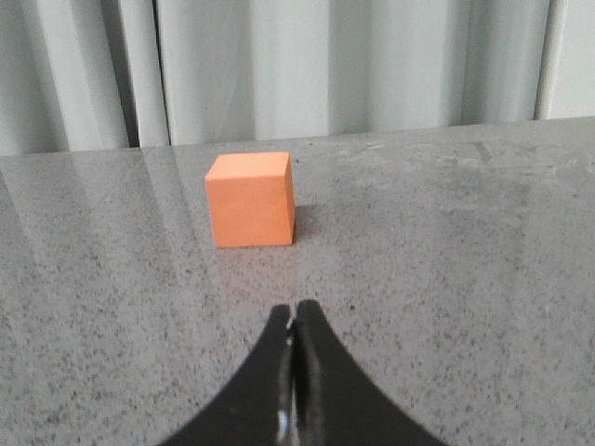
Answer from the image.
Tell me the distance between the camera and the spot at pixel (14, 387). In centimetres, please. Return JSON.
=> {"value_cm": 24.2}
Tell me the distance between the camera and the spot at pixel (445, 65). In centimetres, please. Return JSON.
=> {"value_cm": 62.4}
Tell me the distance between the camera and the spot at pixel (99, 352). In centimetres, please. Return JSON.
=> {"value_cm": 26.2}
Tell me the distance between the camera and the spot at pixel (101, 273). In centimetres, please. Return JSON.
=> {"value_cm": 34.4}
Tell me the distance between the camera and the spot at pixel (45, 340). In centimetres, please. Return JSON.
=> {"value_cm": 27.6}
